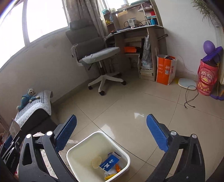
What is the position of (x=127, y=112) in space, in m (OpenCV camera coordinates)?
(0.141, 0.187, 0.752)

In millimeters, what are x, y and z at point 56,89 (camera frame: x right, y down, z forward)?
(-847, -29, 1122)

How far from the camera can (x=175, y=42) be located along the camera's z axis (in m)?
0.729

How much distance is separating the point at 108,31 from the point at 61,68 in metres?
1.068

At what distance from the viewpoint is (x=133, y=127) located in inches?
23.99

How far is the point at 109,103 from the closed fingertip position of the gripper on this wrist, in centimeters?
80.1

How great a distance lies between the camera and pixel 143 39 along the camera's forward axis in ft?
2.628

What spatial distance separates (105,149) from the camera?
0.407m

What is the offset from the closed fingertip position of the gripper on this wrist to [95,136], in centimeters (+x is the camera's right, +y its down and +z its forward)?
(-7.8, 16.5, 22.2)

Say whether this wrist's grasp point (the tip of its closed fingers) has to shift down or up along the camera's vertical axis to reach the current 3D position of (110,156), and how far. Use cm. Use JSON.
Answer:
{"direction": "down", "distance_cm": 31.7}

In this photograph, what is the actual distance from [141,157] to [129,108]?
1.530 ft

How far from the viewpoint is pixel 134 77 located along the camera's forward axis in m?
1.270

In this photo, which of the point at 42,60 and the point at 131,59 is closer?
the point at 42,60

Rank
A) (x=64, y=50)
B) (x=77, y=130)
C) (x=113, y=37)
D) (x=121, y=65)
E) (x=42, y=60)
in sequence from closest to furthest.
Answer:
(x=77, y=130)
(x=42, y=60)
(x=64, y=50)
(x=113, y=37)
(x=121, y=65)

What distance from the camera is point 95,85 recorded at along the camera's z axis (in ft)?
4.522

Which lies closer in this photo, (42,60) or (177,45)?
(177,45)

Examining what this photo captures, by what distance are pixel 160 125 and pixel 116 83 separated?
1190 mm

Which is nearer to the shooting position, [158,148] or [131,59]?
[158,148]

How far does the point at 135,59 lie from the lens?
1.469 m

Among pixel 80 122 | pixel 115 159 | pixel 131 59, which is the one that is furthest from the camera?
pixel 131 59

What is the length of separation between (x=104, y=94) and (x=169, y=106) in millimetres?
752

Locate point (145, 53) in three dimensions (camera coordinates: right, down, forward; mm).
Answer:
(379, -435, 859)

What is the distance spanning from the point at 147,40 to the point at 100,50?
693 millimetres

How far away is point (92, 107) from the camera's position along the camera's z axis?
94.2cm

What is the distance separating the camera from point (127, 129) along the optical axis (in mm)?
605

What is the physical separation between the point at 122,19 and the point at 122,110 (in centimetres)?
150.2

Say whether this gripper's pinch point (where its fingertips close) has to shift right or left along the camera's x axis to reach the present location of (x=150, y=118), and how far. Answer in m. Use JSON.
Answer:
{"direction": "right", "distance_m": 0.047}
